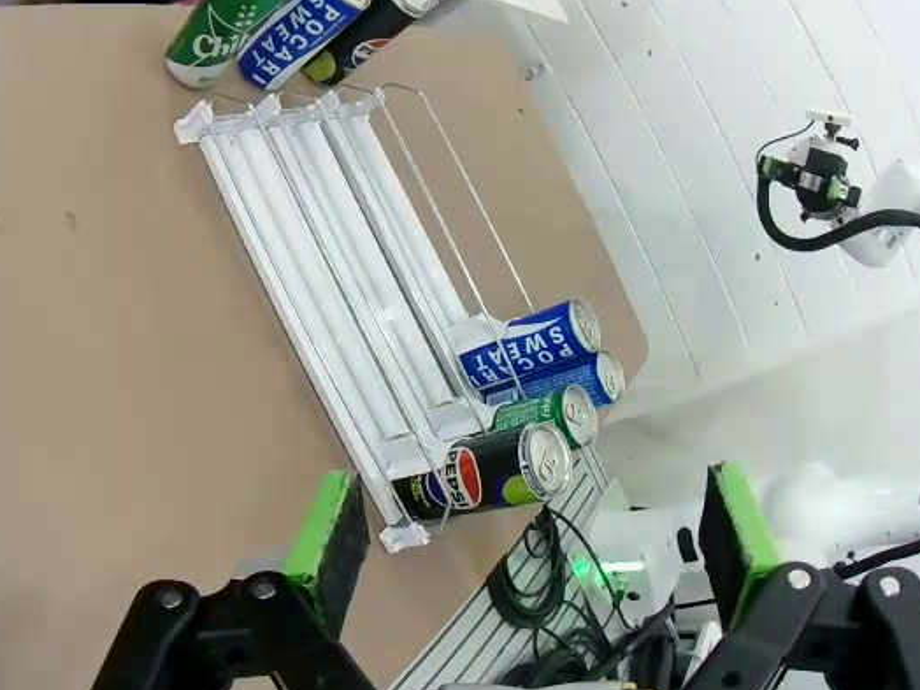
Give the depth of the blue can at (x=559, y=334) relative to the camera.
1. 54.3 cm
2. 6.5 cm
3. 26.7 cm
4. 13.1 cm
1
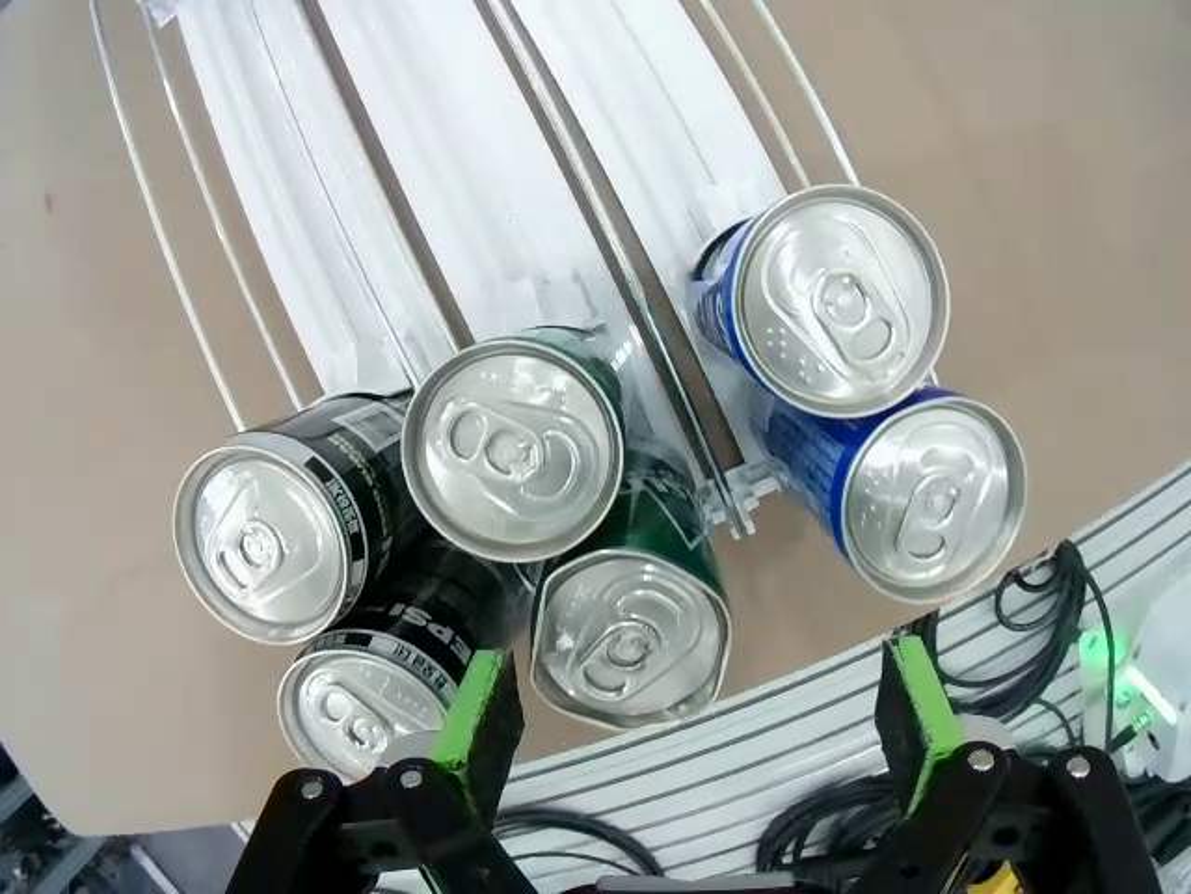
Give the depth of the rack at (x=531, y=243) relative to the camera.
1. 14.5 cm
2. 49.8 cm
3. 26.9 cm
3
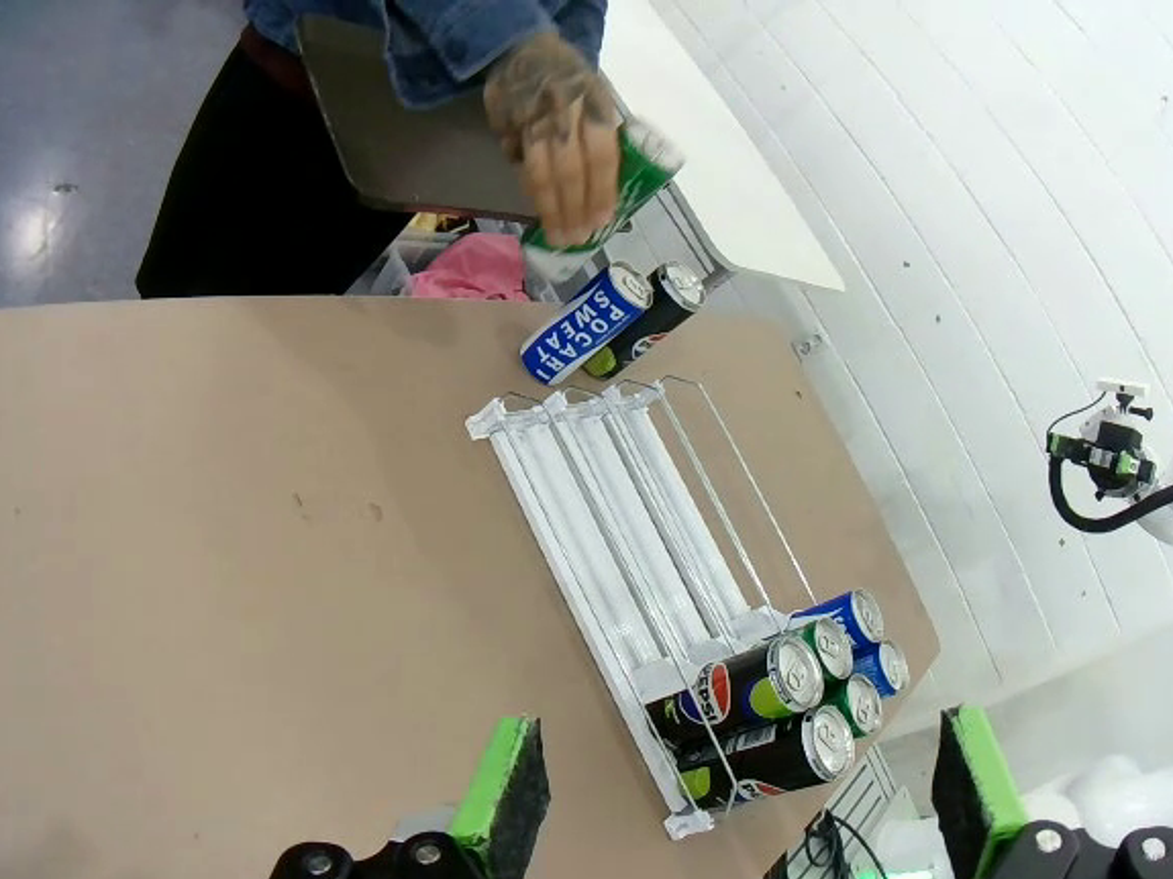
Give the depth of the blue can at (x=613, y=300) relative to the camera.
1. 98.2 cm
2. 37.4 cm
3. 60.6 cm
3
